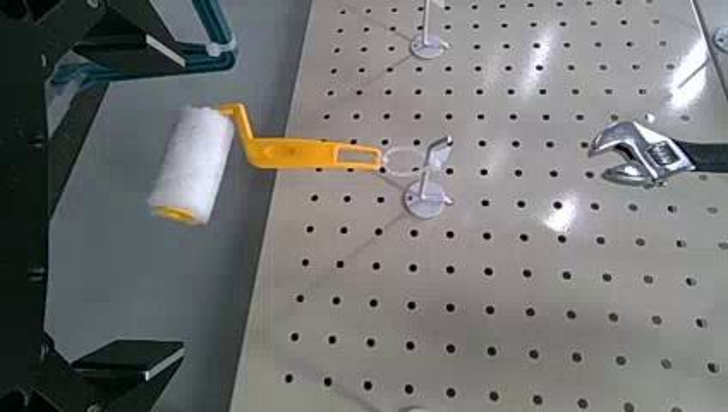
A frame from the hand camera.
From the viewpoint of this shot, is the spot at pixel (258, 153) under 410 millimeters away? (yes/no)
Yes
Check whether the camera can see a roller. (yes/no)
Yes
For the spot at pixel (337, 84) and the spot at pixel (138, 107), which is farther from the camera?
The spot at pixel (138, 107)
